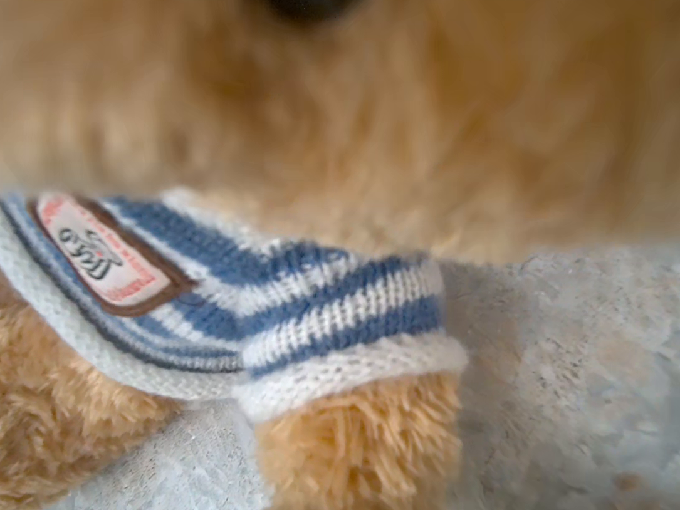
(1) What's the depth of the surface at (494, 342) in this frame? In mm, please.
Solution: 125
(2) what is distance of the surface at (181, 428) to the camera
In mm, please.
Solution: 157
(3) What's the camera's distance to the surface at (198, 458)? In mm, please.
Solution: 149
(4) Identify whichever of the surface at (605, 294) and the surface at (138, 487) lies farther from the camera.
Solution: surface at (138, 487)
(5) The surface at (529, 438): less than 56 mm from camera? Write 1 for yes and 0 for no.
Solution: 0
